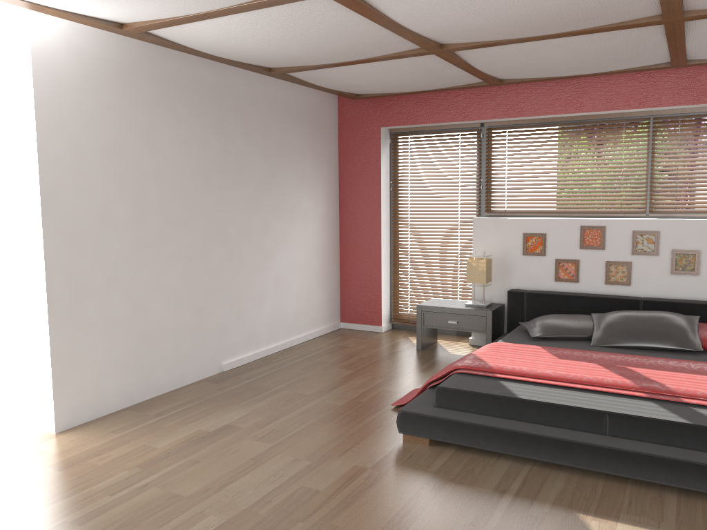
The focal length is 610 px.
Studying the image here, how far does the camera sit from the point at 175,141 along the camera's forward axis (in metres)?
4.42

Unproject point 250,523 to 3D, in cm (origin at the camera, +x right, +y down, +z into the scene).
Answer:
(-45, 112, 264)

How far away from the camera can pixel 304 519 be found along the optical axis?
267 cm

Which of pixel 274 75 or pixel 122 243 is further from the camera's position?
pixel 274 75

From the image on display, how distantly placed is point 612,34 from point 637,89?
59.1 inches

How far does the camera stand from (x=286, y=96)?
5588 millimetres

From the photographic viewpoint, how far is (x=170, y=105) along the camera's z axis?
4.36m

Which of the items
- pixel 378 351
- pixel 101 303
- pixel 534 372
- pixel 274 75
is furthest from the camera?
pixel 378 351

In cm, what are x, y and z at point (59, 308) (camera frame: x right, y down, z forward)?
(-176, 26, 367)

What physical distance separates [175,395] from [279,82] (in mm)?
2861

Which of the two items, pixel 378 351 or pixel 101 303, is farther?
pixel 378 351

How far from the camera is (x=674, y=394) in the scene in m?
3.25

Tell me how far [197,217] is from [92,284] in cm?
103

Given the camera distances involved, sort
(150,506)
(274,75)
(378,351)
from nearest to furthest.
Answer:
1. (150,506)
2. (274,75)
3. (378,351)

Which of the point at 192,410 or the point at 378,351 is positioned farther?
the point at 378,351

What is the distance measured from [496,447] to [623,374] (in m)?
0.94

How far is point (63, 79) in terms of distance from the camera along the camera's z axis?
3.63 meters

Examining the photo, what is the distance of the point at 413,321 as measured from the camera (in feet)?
21.0

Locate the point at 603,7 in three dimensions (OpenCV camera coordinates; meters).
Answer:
(1.27, -1.31, 3.11)

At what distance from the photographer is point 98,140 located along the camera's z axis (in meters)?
3.85

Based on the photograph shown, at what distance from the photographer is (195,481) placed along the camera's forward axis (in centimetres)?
304

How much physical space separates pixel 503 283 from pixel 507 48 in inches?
89.7

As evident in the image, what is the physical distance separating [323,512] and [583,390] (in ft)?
5.34
